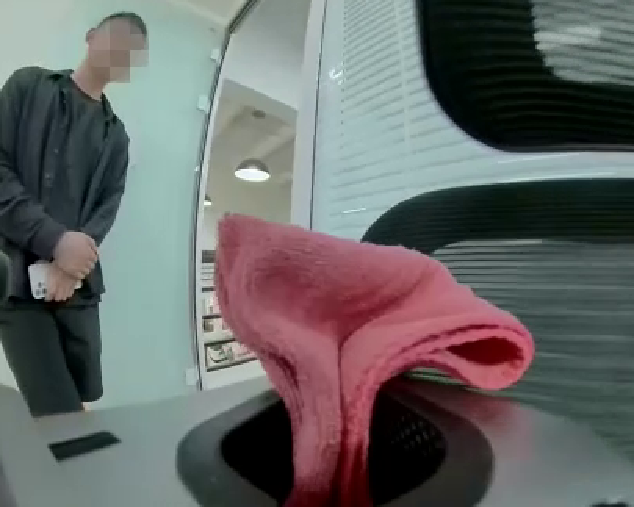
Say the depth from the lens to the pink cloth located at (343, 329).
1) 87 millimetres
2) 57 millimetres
1)

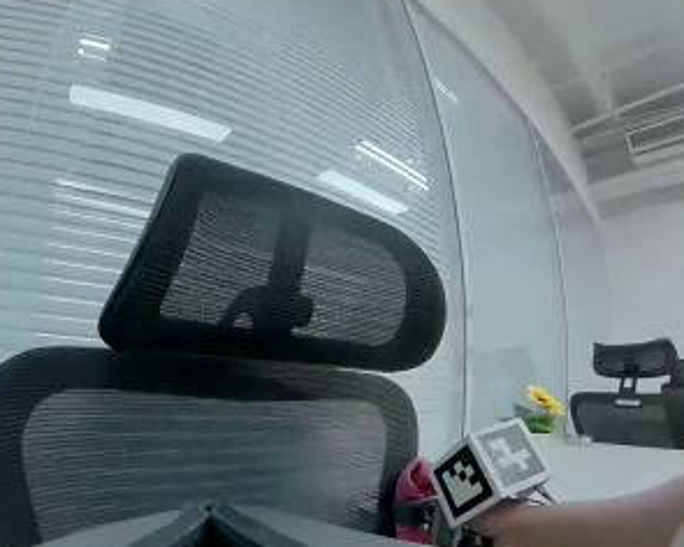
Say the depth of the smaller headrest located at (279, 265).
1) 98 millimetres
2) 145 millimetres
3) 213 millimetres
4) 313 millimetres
4)

